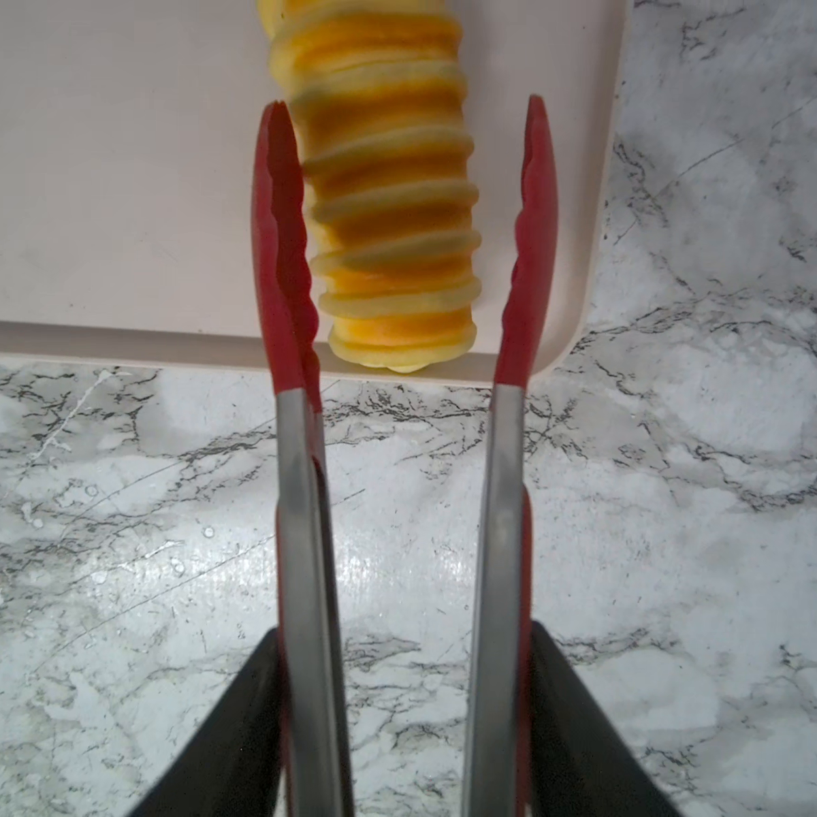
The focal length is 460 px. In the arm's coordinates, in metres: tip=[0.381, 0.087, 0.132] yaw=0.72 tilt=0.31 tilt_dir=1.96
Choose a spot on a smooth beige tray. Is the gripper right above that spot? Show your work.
Smooth beige tray: pixel (11, 151)
Spot straight below the gripper: (377, 466)
Error right in the picture ~ -0.140 m
Error up in the picture ~ 0.122 m
Picture right, in the arm's axes = (cos(yaw), sin(yaw)) = (cos(0.72), sin(0.72)) = (0.752, 0.659)
Picture up, in the arm's axes = (-sin(yaw), cos(yaw)) = (-0.659, 0.752)
Move = error right * picture right + error up * picture up = -0.140 * (0.752, 0.659) + 0.122 * (-0.659, 0.752) = (-0.186, -0.001) m
Goal = tip + move = (0.381, 0.087) + (-0.186, -0.001) = (0.195, 0.086) m
Distance to move = sqrt((-0.186)**2 + (-0.001)**2) = 0.186 m
Lined up (within 0.02 m)? 0.186 >= 0.02, so no
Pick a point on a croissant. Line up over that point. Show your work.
Croissant: pixel (370, 77)
Spot straight below the gripper: (377, 466)
Error right in the picture ~ -0.005 m
Error up in the picture ~ 0.129 m
Picture right, in the arm's axes = (cos(yaw), sin(yaw)) = (cos(0.72), sin(0.72)) = (0.752, 0.659)
Picture up, in the arm's axes = (-sin(yaw), cos(yaw)) = (-0.659, 0.752)
Move = error right * picture right + error up * picture up = -0.005 * (0.752, 0.659) + 0.129 * (-0.659, 0.752) = (-0.089, 0.094) m
Goal = tip + move = (0.381, 0.087) + (-0.089, 0.094) = (0.292, 0.181) m
Distance to move = sqrt((-0.089)**2 + 0.094**2) = 0.129 m
Already lined up (within 0.02 m)? 0.129 >= 0.02, so no
